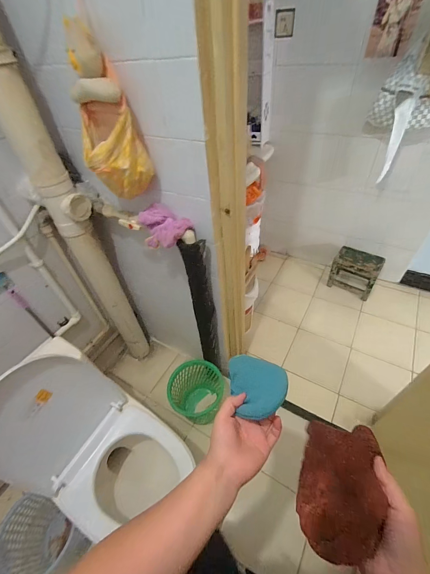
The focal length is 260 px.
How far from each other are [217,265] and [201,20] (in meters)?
0.594

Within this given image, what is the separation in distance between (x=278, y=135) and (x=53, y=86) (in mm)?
1263

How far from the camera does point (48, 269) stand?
1.012 meters

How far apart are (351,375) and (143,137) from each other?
1.425 m

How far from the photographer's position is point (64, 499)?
815 mm

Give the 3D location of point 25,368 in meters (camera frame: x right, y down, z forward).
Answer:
(-0.520, 0.223, 0.714)

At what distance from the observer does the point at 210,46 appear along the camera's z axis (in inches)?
20.16

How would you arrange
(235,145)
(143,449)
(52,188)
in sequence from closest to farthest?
(235,145)
(52,188)
(143,449)

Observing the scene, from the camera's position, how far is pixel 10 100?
2.218 ft

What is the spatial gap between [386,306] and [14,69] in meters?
2.130

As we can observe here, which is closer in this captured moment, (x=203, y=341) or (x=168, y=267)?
(x=203, y=341)

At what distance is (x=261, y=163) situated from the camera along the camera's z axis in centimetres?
146.9

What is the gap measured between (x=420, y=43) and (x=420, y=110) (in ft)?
0.787

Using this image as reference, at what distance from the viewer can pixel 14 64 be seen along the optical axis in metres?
0.655

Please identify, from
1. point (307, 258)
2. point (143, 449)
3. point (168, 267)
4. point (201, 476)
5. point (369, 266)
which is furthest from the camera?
point (307, 258)

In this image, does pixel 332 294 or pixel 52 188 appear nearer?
pixel 52 188

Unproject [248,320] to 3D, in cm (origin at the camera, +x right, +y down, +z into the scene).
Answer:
(20.3, 20.3, 157.8)

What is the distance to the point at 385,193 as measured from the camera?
149.3 cm

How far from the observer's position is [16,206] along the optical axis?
2.810 ft

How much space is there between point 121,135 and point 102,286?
69.2 centimetres

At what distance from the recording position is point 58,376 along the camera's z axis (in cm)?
80.9

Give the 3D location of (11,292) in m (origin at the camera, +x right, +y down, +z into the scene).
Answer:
(-0.729, 0.018, 0.936)
